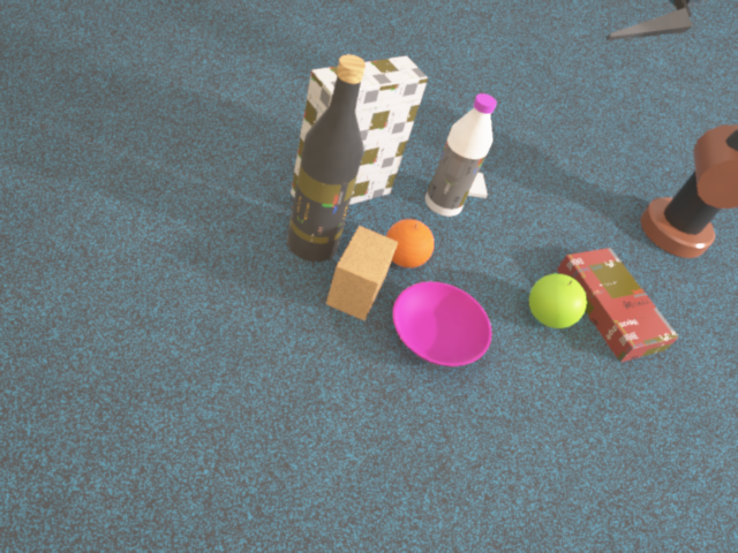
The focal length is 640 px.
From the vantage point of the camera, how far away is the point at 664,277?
3.493 feet

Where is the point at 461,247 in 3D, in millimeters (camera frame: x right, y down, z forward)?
(146, -46, 1004)

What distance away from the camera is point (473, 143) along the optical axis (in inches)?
36.84

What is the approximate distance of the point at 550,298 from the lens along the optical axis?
0.888m

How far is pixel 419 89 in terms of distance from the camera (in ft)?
2.929

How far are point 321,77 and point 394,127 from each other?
5.77 inches

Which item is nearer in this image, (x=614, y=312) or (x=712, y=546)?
(x=712, y=546)

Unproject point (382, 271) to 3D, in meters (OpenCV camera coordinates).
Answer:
(0.017, -0.007, 0.823)

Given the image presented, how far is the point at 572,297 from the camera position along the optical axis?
885 millimetres

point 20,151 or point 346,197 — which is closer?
point 346,197

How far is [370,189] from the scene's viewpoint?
101.0cm

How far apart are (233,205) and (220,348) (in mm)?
255

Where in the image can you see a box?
(361,272)

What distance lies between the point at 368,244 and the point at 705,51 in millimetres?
1351

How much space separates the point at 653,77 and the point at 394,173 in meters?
0.879

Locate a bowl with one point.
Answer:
[442,324]

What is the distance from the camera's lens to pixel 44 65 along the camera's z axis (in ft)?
3.501

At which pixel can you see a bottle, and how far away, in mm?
(329, 169), 787 mm

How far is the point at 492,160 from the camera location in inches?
46.06

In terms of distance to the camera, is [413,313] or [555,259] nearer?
[413,313]
